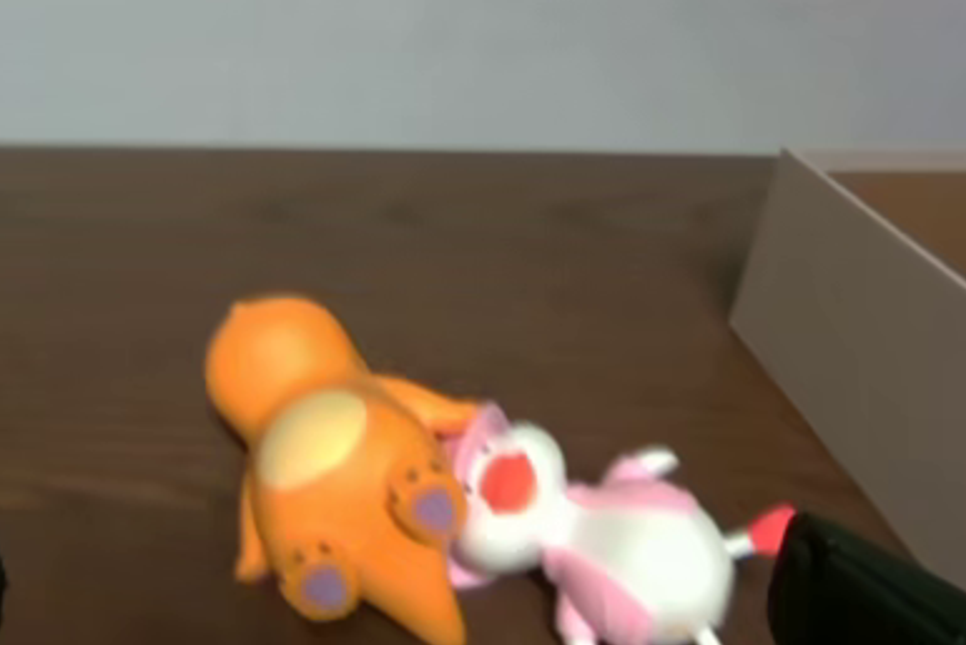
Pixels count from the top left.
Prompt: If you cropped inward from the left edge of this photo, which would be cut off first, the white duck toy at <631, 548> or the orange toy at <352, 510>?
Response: The orange toy

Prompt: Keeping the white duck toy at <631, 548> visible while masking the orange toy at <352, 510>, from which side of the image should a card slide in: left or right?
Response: Left

